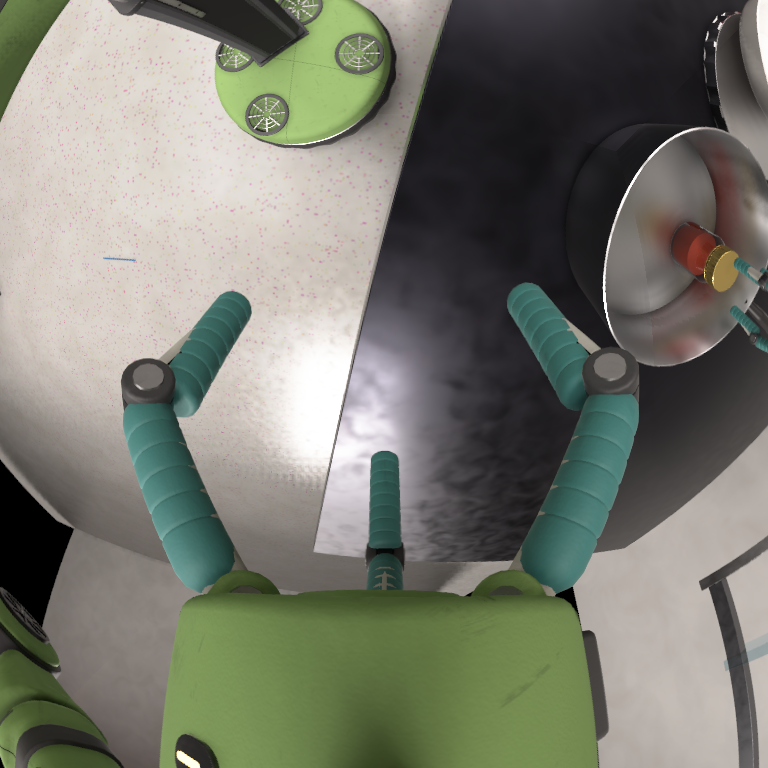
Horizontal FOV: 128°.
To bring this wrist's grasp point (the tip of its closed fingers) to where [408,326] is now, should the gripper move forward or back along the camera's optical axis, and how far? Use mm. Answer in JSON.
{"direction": "forward", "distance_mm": 313}

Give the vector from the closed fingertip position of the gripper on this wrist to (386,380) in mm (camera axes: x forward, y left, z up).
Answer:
(375, -5, -2)

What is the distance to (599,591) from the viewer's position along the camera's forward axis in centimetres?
181.5

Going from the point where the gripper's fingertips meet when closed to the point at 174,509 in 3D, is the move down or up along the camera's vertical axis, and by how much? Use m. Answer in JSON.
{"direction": "down", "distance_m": 0.031}

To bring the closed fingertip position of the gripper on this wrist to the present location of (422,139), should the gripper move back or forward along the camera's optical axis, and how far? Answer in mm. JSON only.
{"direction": "forward", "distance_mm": 156}

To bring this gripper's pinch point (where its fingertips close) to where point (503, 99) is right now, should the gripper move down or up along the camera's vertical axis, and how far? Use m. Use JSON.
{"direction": "up", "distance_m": 0.281}

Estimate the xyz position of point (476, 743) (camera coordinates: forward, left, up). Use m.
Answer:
(0.021, -0.010, -0.037)

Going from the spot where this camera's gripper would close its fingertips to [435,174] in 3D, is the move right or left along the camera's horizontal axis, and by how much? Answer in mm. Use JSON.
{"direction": "right", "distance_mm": 55}

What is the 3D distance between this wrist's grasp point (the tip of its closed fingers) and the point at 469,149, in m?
0.30

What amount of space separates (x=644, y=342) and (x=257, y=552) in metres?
4.30

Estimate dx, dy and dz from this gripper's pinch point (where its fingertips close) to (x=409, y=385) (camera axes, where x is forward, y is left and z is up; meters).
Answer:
(0.382, -0.039, -0.009)

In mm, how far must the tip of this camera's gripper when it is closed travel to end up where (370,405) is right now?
413

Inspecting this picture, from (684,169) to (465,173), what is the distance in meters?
0.31

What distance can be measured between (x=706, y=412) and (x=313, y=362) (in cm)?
160.4

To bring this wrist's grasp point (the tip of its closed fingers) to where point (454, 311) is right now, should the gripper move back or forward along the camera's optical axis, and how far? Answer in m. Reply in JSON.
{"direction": "forward", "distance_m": 0.297}

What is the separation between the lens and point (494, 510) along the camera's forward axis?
2.624 ft

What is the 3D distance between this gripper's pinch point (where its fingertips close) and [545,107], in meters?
0.35

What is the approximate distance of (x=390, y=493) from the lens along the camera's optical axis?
0.481ft

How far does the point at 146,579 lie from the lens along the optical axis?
4.19m

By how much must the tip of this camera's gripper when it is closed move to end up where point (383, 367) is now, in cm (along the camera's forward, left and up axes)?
(35.9, -0.1, 1.6)
